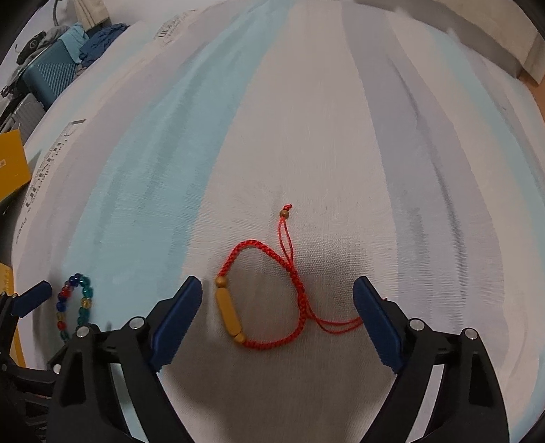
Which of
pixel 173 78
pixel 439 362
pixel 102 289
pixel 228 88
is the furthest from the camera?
pixel 173 78

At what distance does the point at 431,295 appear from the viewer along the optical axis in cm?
11.4

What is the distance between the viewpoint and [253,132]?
185 mm

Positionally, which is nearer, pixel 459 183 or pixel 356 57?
pixel 459 183

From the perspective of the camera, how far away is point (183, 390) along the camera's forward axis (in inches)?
3.84

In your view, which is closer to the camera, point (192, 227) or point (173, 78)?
point (192, 227)

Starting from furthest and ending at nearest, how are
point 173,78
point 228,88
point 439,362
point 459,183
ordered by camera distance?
point 173,78 → point 228,88 → point 459,183 → point 439,362

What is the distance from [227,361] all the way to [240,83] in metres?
0.283

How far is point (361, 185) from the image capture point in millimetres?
155

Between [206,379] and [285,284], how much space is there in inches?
3.18

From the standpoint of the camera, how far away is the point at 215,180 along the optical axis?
0.163 m

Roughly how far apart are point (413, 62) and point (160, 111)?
46.4 cm

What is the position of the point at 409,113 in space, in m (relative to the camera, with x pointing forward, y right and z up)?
(0.198, 0.166, 0.132)

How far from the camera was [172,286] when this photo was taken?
0.421 ft

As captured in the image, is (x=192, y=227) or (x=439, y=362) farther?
(x=192, y=227)

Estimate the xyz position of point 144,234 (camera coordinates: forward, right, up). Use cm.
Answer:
(14.6, -10.0, -1.0)

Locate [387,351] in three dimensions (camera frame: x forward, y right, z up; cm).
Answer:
(6.4, 4.4, -5.1)

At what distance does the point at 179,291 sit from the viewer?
0.096 m

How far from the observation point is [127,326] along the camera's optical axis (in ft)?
0.208

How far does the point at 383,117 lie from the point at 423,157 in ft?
0.209

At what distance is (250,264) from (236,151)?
98mm

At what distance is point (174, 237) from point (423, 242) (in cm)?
18.4

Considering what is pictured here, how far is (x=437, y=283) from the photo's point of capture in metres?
0.117
